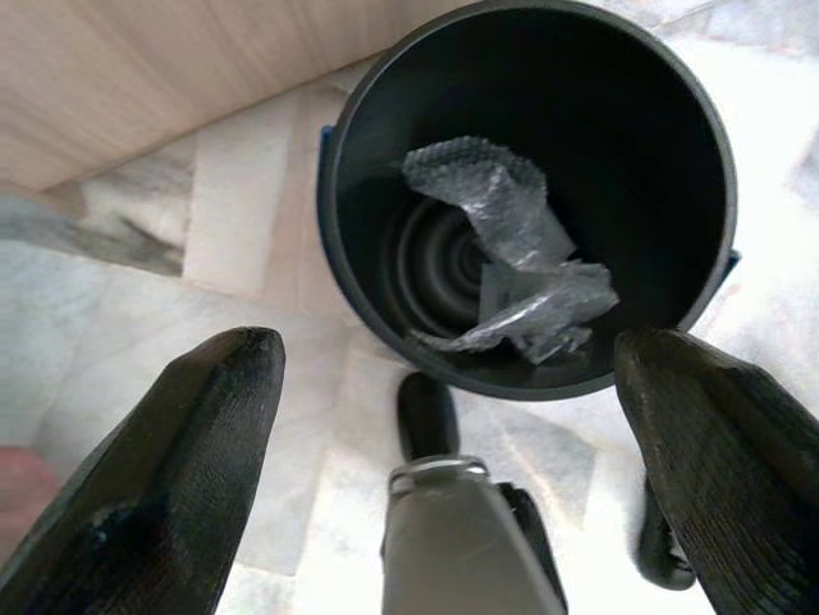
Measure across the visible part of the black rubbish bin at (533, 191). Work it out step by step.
Real span ≈ 28.6 cm
Opposite edges: (360, 317), (693, 77)
Span in the image = √((693 − 360)² + (317 − 77)²) = 410 px
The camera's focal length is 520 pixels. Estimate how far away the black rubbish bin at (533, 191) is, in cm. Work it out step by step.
Distance = focal length × real span ÷ span in the image = 520 × 28.6 ÷ 410 = 36.3 cm
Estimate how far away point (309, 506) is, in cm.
62.4
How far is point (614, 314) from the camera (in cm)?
45.3
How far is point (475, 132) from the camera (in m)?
0.523
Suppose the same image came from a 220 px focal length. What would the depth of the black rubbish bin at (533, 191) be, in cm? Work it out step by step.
Distance = focal length × real span ÷ span in the image = 220 × 28.6 ÷ 410 = 15.3 cm
